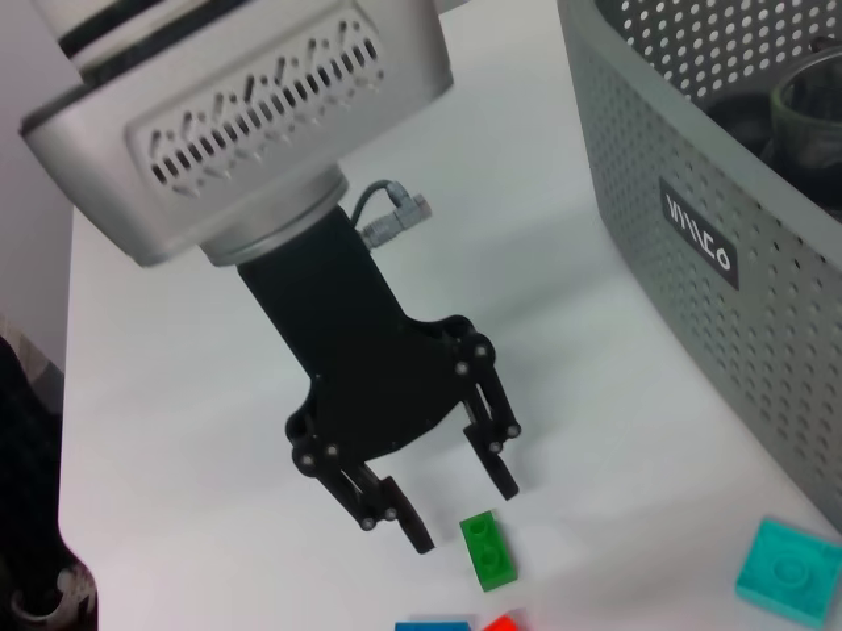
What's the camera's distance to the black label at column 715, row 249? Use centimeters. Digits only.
29.7
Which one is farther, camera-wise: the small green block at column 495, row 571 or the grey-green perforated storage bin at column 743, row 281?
small green block
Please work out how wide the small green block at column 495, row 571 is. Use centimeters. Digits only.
1.5
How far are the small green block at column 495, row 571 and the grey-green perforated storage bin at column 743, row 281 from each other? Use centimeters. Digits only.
15.7
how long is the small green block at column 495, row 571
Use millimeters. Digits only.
32
